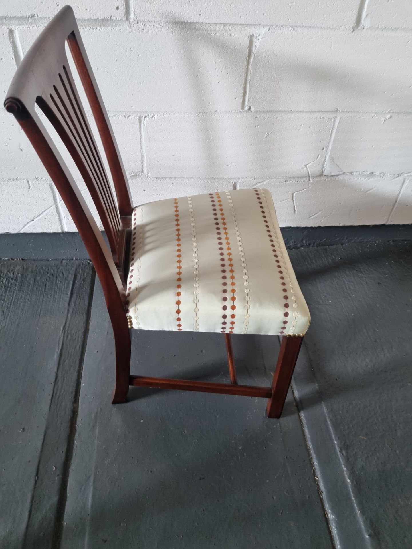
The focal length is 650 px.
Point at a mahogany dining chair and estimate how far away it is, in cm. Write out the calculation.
Pixel: (159, 236)
Endpoints: (24, 59), (288, 388)
Apparent size = sqrt((288 - 24)^2 + (388 - 59)^2) = 422 px
Physical size ≈ 93.4 cm
Depth = focal length * physical size / apparent size = 650 * 93.4 / 422 = 143.9 cm
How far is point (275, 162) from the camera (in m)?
1.955
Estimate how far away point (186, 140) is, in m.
1.876
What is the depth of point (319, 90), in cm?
179.8
